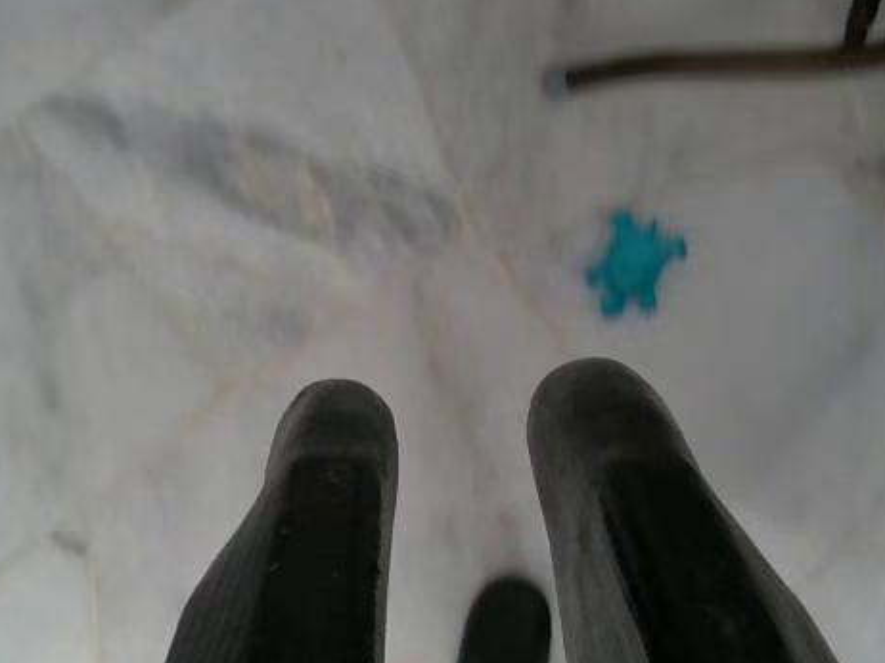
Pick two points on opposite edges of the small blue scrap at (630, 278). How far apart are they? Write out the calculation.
Physical size ≈ 9.2 cm
Edge pixels: (614, 316), (656, 219)
Apparent size = √((656 − 614)² + (316 − 219)²) = 106 px
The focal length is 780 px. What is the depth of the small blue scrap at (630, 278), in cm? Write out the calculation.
Distance from the camera = focal length × physical size ÷ apparent size = 780 × 9.2 ÷ 106 = 67.7 cm
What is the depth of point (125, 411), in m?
0.66
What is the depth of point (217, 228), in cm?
67.3
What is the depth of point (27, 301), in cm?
66.9
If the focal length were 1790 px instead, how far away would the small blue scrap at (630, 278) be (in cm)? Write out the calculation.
Distance from the camera = focal length × physical size ÷ apparent size = 1790 × 9.2 ÷ 106 = 155.4 cm
